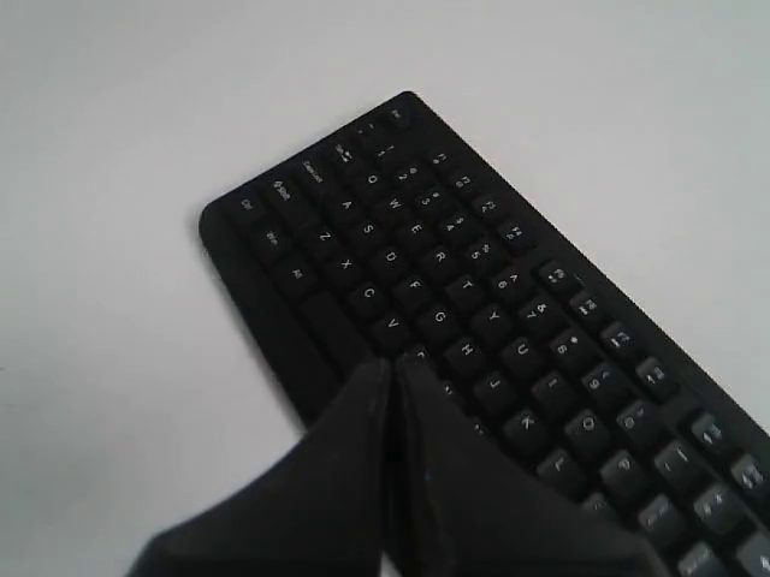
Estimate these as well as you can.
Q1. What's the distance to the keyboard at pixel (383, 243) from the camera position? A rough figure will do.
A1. 29 cm

